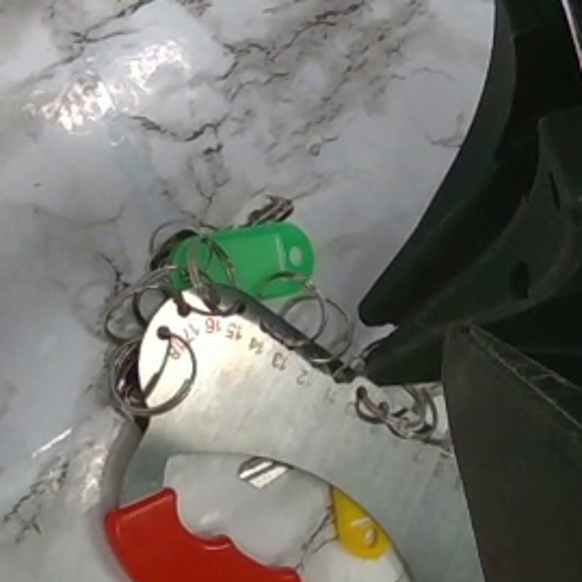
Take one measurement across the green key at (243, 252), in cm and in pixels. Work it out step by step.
Actual size ≈ 1.9 cm
Opposite edges: (243, 228), (243, 291)
Size in pixels = 291 - 228 = 63 px
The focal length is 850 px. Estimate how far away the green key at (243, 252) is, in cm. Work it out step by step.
Depth = focal length · actual size / size in pixels = 850 · 1.9 / 63 = 25.6 cm
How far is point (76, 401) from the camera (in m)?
0.223
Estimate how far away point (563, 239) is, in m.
0.155
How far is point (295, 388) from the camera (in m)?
0.249
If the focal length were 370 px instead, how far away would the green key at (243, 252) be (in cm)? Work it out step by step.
Depth = focal length · actual size / size in pixels = 370 · 1.9 / 63 = 11.2 cm
